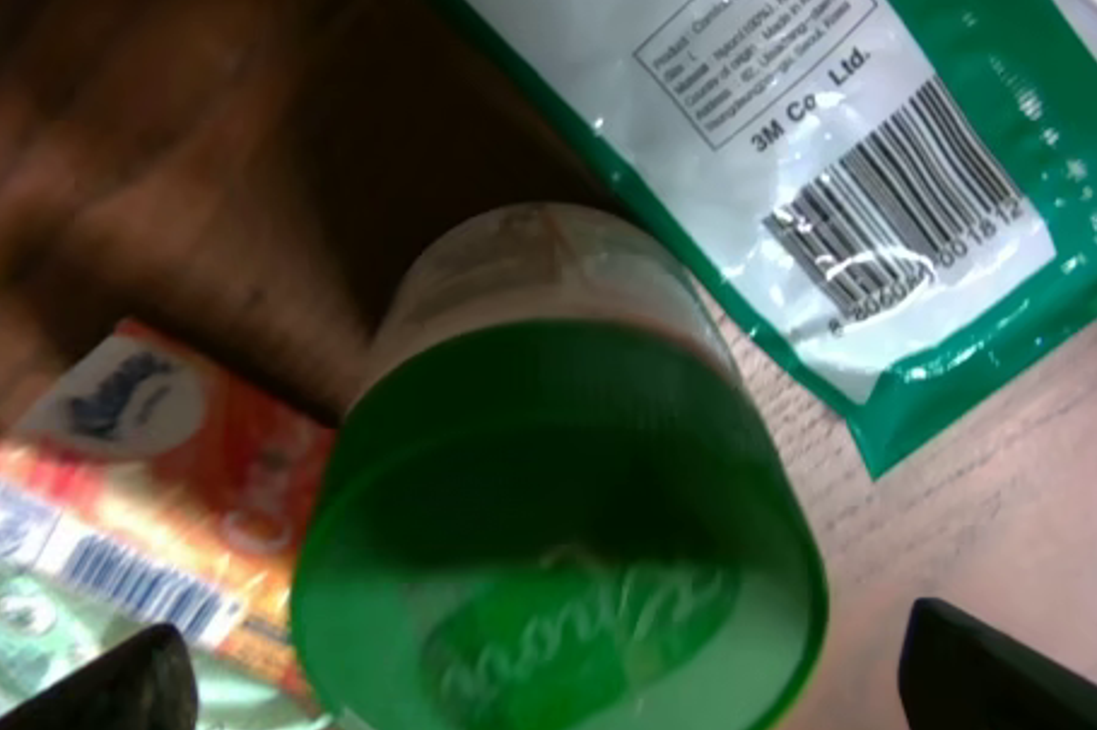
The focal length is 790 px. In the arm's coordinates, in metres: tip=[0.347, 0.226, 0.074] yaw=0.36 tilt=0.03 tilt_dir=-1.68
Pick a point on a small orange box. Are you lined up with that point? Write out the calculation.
Small orange box: pixel (143, 492)
Where the gripper would land: (528, 667)
Error right in the picture: about -0.063 m
Error up in the picture: about 0.002 m
Picture right, in the arm's axes = (cos(yaw), sin(yaw)) = (cos(0.36), sin(0.36)) = (0.936, 0.352)
Picture up, in the arm's axes = (-sin(yaw), cos(yaw)) = (-0.352, 0.936)
Move = error right * picture right + error up * picture up = -0.063 * (0.936, 0.352) + 0.002 * (-0.352, 0.936) = (-0.060, -0.020) m
Target = tip + move = (0.347, 0.226) + (-0.060, -0.020) = (0.287, 0.206) m
Distance to move = sqrt((-0.060)^2 + (-0.020)^2) = 0.063 m
Lined up (within 0.02 m)? 0.063 >= 0.02, so no
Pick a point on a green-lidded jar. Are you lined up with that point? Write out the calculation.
Green-lidded jar: pixel (562, 591)
Where the gripper would land: (528, 667)
Error right in the picture: about 0.005 m
Error up in the picture: about 0.012 m
Picture right, in the arm's axes = (cos(yaw), sin(yaw)) = (cos(0.36), sin(0.36)) = (0.936, 0.352)
Picture up, in the arm's axes = (-sin(yaw), cos(yaw)) = (-0.352, 0.936)
Move = error right * picture right + error up * picture up = 0.005 * (0.936, 0.352) + 0.012 * (-0.352, 0.936) = (0.000, 0.013) m
Target = tip + move = (0.347, 0.226) + (0.000, 0.013) = (0.347, 0.239) m
Distance to move = sqrt(0.000^2 + 0.013^2) = 0.013 m
Lined up (within 0.02 m)? 0.013 < 0.02, so yes
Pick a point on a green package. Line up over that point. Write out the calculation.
Green package: pixel (919, 162)
Where the gripper would land: (528, 667)
Error right in the picture: about 0.068 m
Error up in the picture: about 0.049 m
Picture right, in the arm's axes = (cos(yaw), sin(yaw)) = (cos(0.36), sin(0.36)) = (0.936, 0.352)
Picture up, in the arm's axes = (-sin(yaw), cos(yaw)) = (-0.352, 0.936)
Move = error right * picture right + error up * picture up = 0.068 * (0.936, 0.352) + 0.049 * (-0.352, 0.936) = (0.046, 0.070) m
Target = tip + move = (0.347, 0.226) + (0.046, 0.070) = (0.393, 0.296) m
Distance to move = sqrt(0.046^2 + 0.070^2) = 0.084 m
Already lined up (within 0.02 m)? 0.084 >= 0.02, so no
